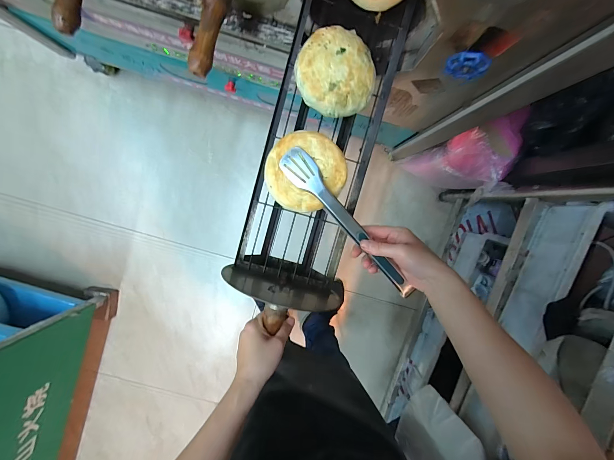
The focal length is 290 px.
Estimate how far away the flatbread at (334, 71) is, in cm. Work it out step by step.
Endpoints: (334, 25), (334, 117)
True size ≈ 13.2 cm
Apparent size = 117 − 25 = 92 px
Depth = focal length × true size / apparent size = 290 × 13.2 / 92 = 41.6 cm
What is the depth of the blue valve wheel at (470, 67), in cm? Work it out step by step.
Endpoints: (445, 63), (489, 67)
True size ≈ 6.0 cm
Apparent size = √((489 − 445)² + (67 − 63)²) = 44 px
Depth = focal length × true size / apparent size = 290 × 6.0 / 44 = 39.5 cm
